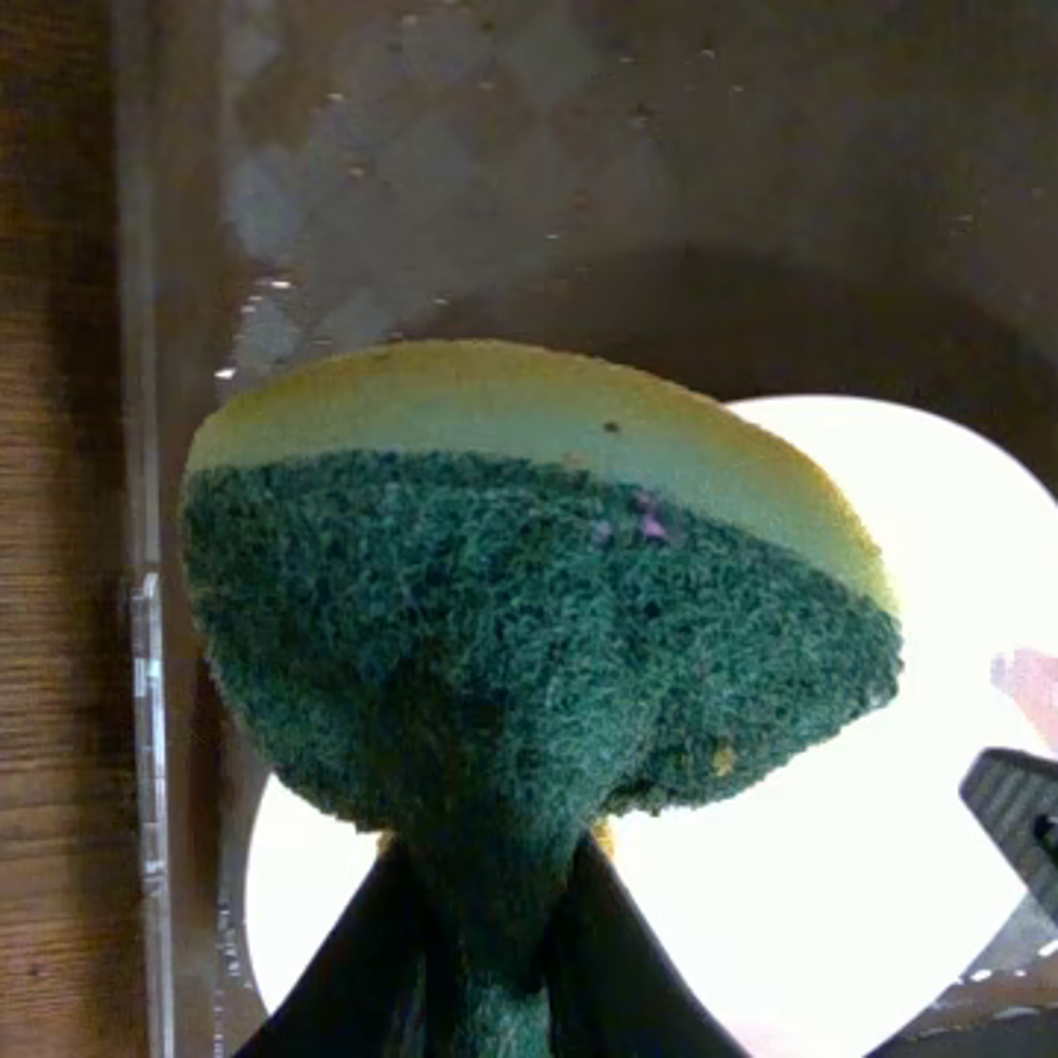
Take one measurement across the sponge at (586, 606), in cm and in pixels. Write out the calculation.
Actual size: about 5.9 cm
Endpoints: (291, 788), (817, 465)
Size in pixels = sqrt((817 - 291)^2 + (788 - 465)^2) = 617 px
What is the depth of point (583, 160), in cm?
15.6
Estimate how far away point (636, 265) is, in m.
0.165
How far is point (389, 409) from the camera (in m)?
0.083
